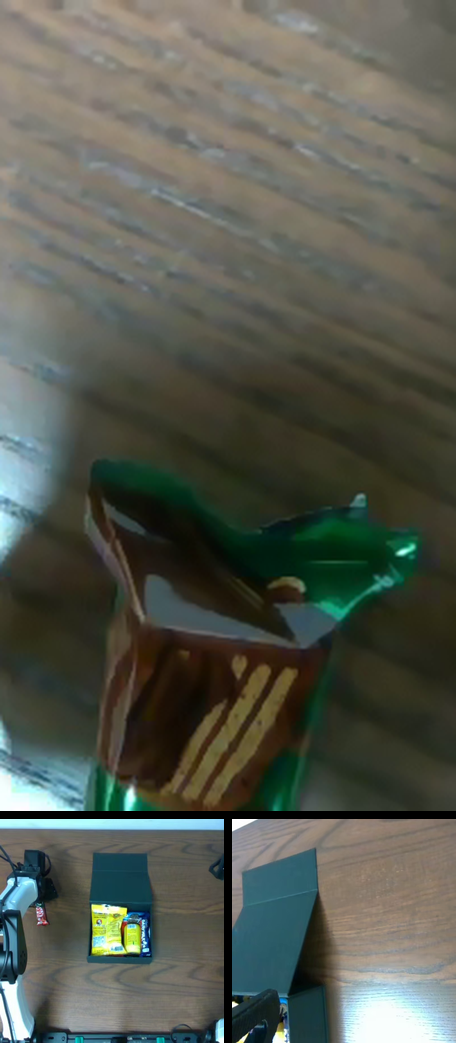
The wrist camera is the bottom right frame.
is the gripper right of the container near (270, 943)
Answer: yes
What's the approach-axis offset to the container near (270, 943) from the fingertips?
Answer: 22.5 cm
